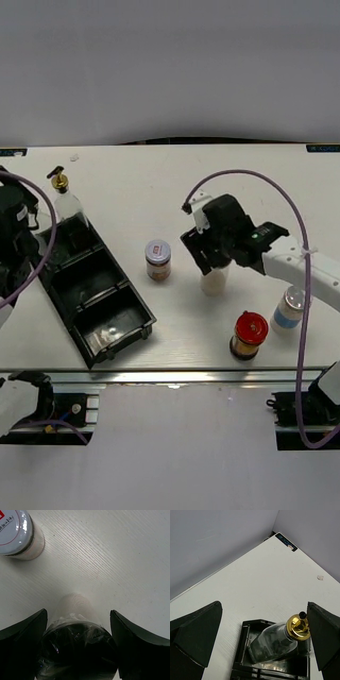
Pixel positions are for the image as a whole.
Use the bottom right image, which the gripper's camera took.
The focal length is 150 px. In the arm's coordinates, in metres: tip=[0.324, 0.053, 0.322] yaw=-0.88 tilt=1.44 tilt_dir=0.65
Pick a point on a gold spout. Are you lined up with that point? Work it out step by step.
Gold spout: pixel (298, 628)
Where the gripper would land if lowered vertically: (230, 652)
Gap right in the image ≈ 0.057 m
Gap up in the image ≈ -0.006 m, ignoring height (the point only appears above the landing spot because of the viewpoint)
Image right, in the arm's axes = (cos(yaw), sin(yaw)) = (cos(-0.88), sin(-0.88)) = (0.637, -0.771)
Image up, in the arm's axes = (-sin(yaw), cos(yaw)) = (0.771, 0.637)
Move = gap right · image right + gap up · image up = 0.057 · (0.637, -0.771) + (-0.006) · (0.771, 0.637) = (0.032, -0.048) m
New position = tip + move = (0.324, 0.053) + (0.032, -0.048) = (0.356, 0.005) m
Length of the move = √(0.032² + (-0.048)²) = 0.058 m
Lined up (within 0.02 m)? 0.058 ≥ 0.02, so no
